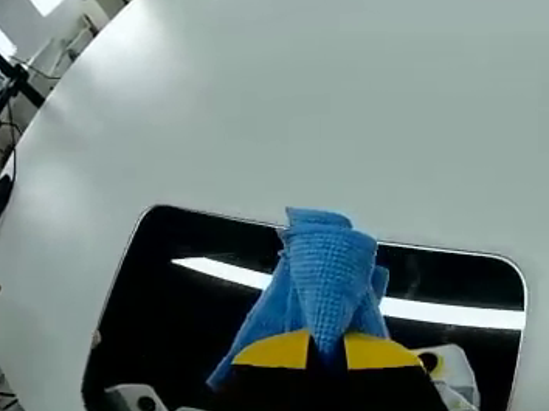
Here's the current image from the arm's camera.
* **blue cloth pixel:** (x=323, y=279)
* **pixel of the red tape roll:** not visible
